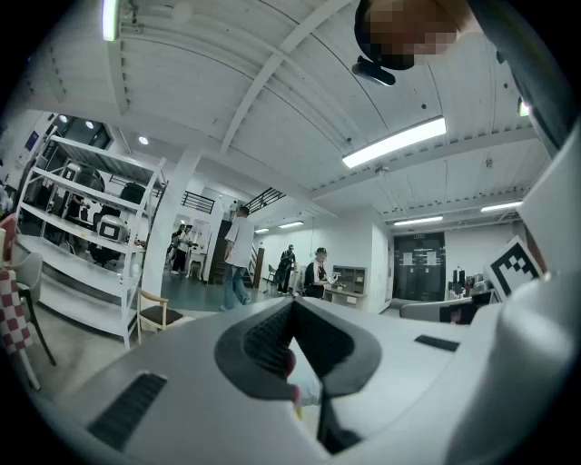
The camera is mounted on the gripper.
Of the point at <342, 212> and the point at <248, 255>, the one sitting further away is the point at <342, 212>.
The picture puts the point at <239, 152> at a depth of 2.10 m.
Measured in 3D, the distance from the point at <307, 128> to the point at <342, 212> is 2.73 m.
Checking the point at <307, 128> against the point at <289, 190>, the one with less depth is the point at <307, 128>.
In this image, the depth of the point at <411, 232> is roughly 3.92 m.
